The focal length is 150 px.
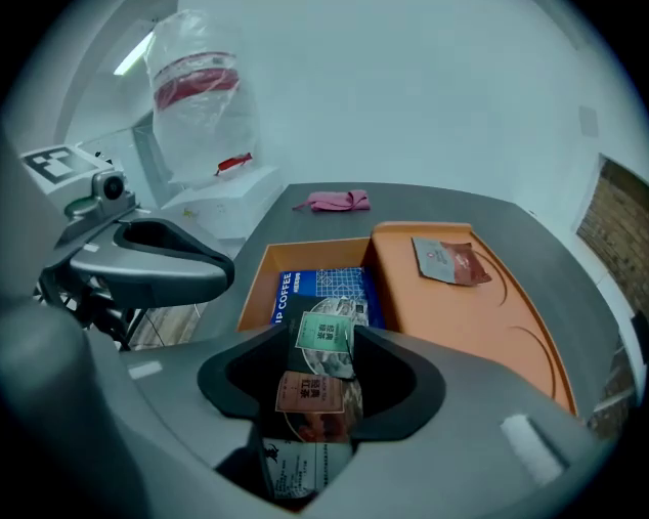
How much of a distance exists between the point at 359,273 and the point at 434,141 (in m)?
0.589

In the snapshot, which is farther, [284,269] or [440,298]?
[284,269]

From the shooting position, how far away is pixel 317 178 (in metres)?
0.529

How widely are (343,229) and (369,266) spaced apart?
0.402 feet

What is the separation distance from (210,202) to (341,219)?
0.896 feet

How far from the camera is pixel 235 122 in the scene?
23.7cm

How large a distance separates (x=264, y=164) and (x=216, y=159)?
0.264m

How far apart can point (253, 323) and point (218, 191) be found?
0.291 m

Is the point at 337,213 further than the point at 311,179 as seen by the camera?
No

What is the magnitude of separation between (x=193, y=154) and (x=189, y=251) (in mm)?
314

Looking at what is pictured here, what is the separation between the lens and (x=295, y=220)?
33.0 cm

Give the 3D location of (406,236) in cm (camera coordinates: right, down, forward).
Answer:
(8.7, -2.3, 15.2)

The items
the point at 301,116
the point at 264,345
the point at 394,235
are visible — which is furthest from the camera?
the point at 301,116

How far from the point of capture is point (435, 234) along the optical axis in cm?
15.2

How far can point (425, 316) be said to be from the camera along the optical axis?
91mm

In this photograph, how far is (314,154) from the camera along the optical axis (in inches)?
18.45

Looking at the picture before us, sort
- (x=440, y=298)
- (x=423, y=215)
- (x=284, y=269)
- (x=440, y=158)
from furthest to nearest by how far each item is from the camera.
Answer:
1. (x=440, y=158)
2. (x=423, y=215)
3. (x=284, y=269)
4. (x=440, y=298)

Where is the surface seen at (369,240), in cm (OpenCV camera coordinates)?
(5.0, -2.2, 17.0)

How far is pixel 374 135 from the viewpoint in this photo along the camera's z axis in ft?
1.357

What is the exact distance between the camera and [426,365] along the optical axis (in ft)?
0.152

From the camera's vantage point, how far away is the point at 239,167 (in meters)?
0.314

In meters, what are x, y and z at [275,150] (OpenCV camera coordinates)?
(-0.170, -0.379, 0.460)

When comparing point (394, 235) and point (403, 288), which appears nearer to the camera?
point (403, 288)
